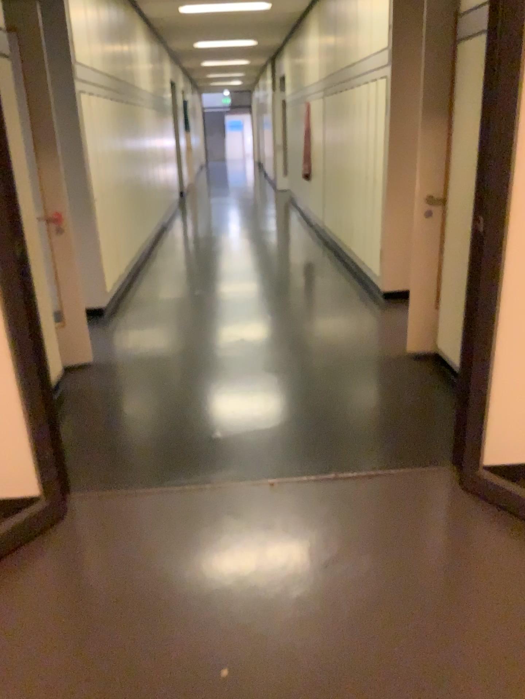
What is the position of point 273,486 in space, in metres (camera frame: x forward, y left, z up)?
(2.57, -0.05, -0.63)

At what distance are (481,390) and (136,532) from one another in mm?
1448

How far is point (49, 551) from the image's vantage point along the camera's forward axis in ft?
7.29

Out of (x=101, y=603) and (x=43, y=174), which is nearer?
(x=101, y=603)

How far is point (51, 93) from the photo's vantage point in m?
3.45

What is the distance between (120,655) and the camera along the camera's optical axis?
1.77 meters

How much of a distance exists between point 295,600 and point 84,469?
1.26 metres

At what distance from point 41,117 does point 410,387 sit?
2.66 m

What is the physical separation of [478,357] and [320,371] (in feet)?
5.19

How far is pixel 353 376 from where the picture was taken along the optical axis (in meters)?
3.64

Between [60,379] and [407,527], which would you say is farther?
[60,379]

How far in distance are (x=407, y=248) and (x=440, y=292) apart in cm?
122

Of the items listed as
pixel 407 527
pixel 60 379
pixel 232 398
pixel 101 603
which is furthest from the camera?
pixel 60 379

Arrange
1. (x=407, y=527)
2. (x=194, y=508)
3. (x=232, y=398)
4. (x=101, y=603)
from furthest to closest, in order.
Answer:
1. (x=232, y=398)
2. (x=194, y=508)
3. (x=407, y=527)
4. (x=101, y=603)

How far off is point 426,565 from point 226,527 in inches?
30.0

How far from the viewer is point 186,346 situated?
4.22 m

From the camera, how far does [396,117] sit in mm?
4633

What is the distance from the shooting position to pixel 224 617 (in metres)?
1.89

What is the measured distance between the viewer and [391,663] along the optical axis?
1699mm

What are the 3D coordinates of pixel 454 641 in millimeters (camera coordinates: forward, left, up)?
(1764, -576, -898)

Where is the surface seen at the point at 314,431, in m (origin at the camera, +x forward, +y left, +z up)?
(3.02, -0.27, -0.46)

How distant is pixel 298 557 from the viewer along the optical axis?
2.14 m

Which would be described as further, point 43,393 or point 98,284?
point 98,284
